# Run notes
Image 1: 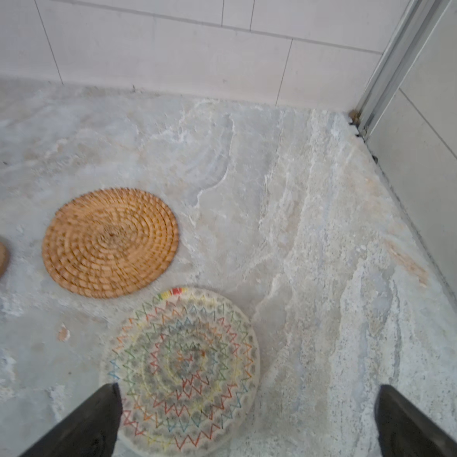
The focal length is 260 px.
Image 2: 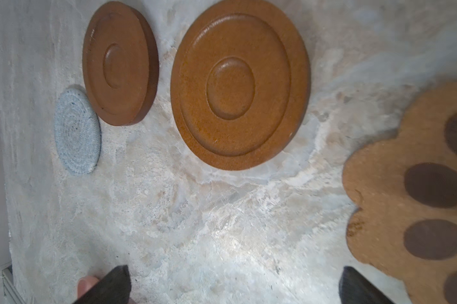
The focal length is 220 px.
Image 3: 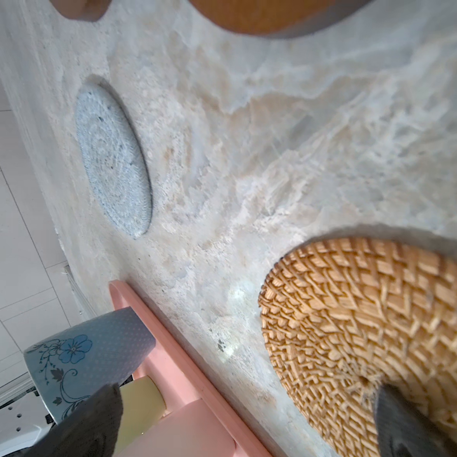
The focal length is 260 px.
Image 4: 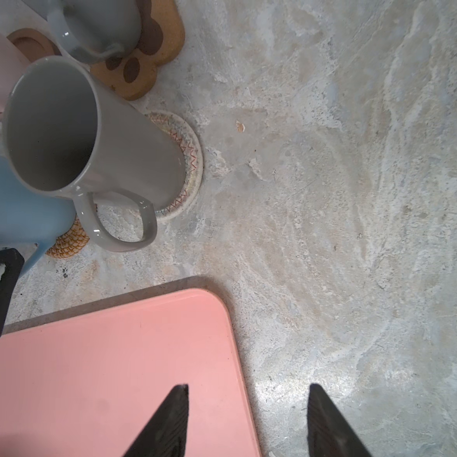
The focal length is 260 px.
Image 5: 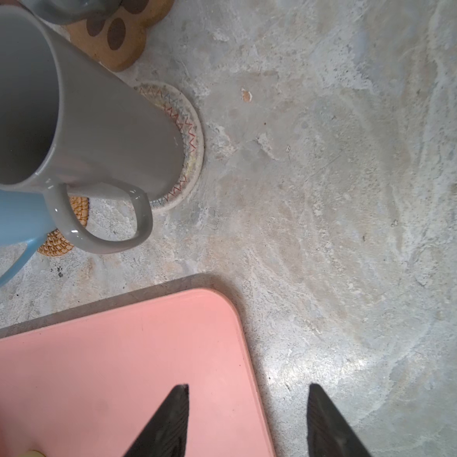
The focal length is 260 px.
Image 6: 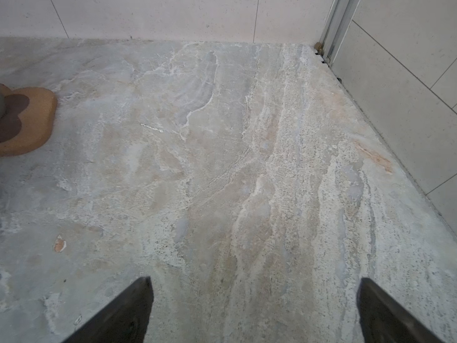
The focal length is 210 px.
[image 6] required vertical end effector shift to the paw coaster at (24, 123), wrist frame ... 0.033 m up
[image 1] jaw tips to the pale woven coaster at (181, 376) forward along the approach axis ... 0.066 m
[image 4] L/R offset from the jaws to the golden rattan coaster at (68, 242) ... 0.201 m to the left
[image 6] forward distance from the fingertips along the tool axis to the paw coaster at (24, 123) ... 0.147 m
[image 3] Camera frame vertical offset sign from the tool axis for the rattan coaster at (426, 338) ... Up
